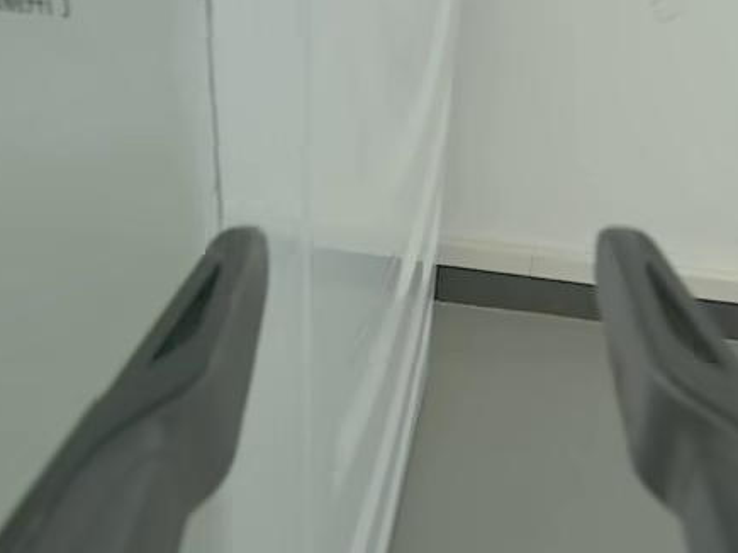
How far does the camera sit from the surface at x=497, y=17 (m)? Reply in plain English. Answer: The surface at x=497, y=17 appears at a camera distance of 0.733 m.
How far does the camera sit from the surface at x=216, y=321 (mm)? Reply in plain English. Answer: The distance from the camera to the surface at x=216, y=321 is 92 mm.
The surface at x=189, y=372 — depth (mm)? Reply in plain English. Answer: Measured from the camera, the surface at x=189, y=372 is 87 mm away.
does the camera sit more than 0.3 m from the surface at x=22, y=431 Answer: nope
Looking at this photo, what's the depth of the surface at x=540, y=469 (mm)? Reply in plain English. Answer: The surface at x=540, y=469 lies at roughly 698 mm from the camera.
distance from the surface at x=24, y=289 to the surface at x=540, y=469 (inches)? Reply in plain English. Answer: Taking depth into account, the surface at x=24, y=289 and the surface at x=540, y=469 are 23.6 in apart.
